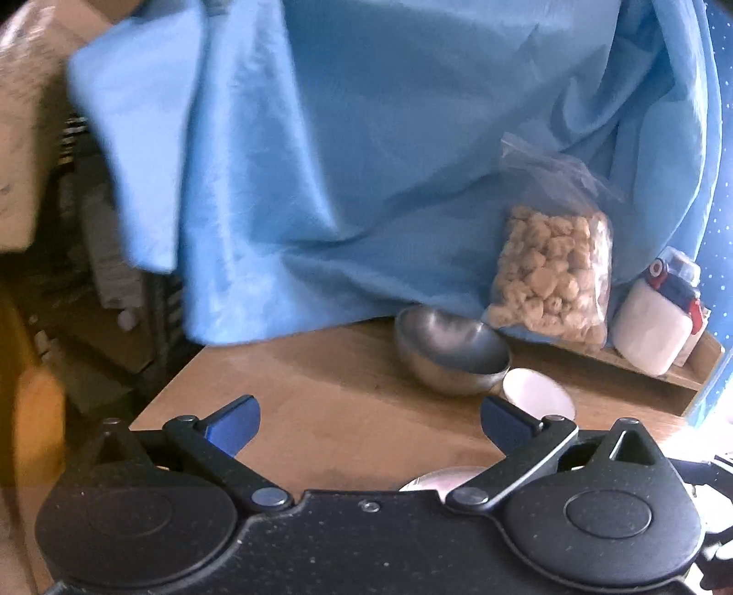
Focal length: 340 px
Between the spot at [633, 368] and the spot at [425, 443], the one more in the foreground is the spot at [425, 443].
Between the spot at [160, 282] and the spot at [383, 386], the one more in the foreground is the spot at [160, 282].
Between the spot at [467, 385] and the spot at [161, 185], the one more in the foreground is the spot at [161, 185].
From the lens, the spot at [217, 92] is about 190 millimetres away.
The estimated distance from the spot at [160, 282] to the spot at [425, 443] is 260 millimetres.
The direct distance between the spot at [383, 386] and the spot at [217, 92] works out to 293 millimetres.
